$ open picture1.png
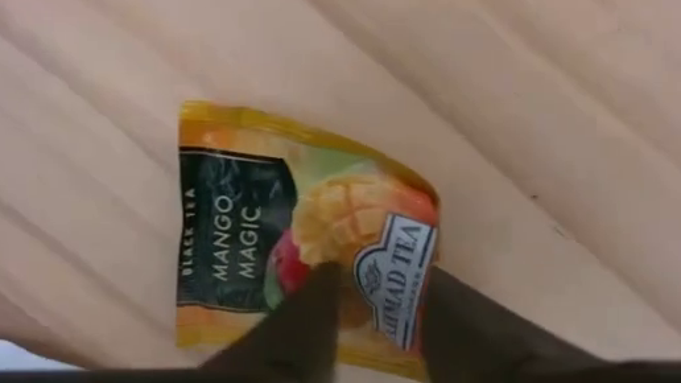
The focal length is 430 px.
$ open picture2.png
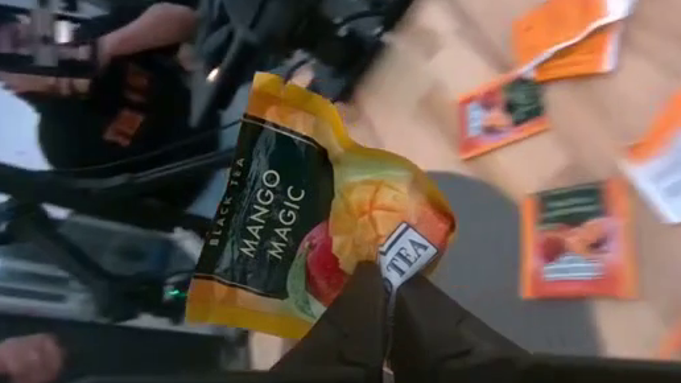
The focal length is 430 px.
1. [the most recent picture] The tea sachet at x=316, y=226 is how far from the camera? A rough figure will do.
Looks like 11 centimetres.
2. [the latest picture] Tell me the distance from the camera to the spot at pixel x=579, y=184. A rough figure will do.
Estimated at 29 centimetres.
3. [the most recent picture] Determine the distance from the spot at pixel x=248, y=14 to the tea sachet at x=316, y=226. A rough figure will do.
45 centimetres or so.
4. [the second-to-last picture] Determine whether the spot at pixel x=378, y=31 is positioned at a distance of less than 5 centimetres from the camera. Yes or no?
no
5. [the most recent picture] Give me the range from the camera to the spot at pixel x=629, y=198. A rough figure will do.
It's about 26 centimetres away.
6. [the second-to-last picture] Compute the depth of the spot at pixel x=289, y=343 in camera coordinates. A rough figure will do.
The spot at pixel x=289, y=343 sits about 6 centimetres away.
